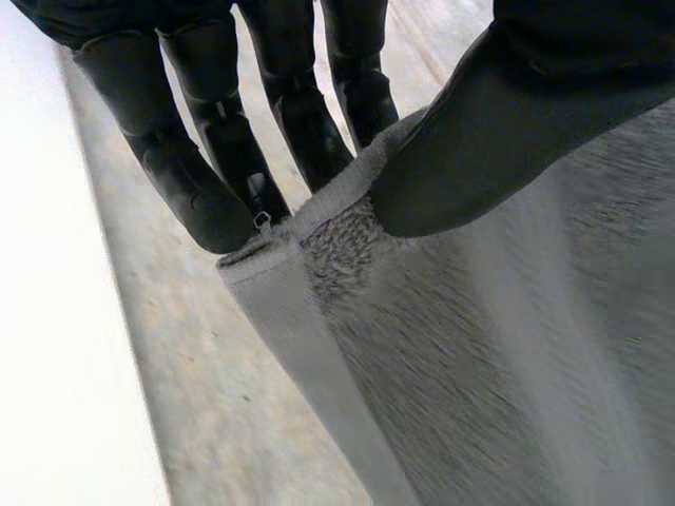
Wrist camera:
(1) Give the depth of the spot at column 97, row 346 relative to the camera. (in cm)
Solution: about 49.8 centimeters
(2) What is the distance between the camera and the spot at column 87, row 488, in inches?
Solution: about 17.5 inches
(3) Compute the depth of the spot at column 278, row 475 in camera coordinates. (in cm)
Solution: about 49.3 centimeters
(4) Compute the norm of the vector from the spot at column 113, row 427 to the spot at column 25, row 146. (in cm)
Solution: about 38.2 centimeters
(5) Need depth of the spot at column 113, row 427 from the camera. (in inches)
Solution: about 18.7 inches
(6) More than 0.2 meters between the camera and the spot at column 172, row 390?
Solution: yes
